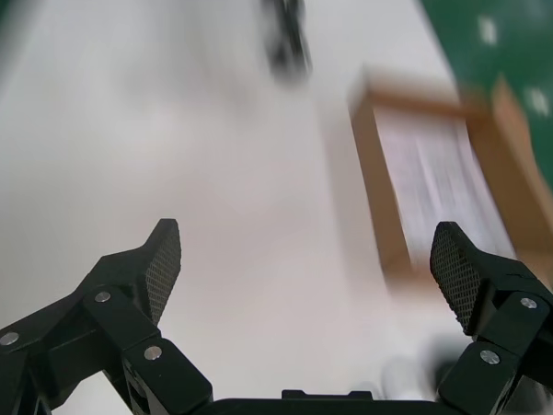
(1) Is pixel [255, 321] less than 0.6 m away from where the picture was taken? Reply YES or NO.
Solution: YES
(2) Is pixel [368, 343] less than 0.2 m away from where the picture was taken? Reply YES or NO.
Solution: NO
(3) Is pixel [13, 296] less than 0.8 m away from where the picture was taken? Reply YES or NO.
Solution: YES
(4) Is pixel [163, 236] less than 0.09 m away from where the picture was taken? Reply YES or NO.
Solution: NO
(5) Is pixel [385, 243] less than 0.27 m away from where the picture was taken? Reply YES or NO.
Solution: NO
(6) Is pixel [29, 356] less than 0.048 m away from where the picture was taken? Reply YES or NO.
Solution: NO
